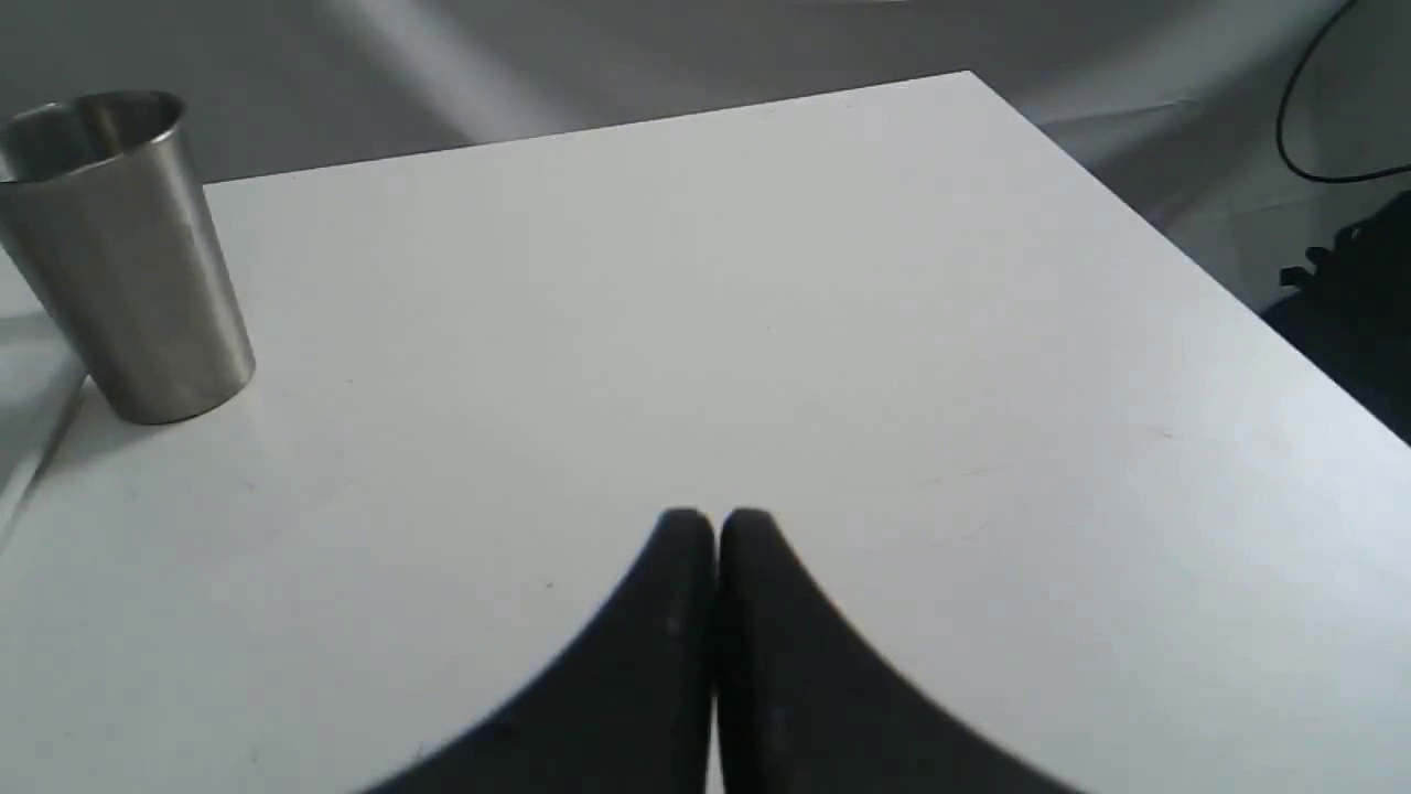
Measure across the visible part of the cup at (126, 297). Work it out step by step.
True size ≈ 14.7 cm
Endpoints: (71, 99), (161, 423)
Apparent size = √((161 − 71)² + (423 − 99)²) = 336 px
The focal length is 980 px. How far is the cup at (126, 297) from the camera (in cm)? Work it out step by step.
Depth = focal length × true size ÷ apparent size = 980 × 14.7 ÷ 336 = 42.9 cm
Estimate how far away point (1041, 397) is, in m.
0.419
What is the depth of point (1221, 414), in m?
0.403
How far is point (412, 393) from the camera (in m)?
0.444
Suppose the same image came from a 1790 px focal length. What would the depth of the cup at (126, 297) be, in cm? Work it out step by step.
Depth = focal length × true size ÷ apparent size = 1790 × 14.7 ÷ 336 = 78.3 cm
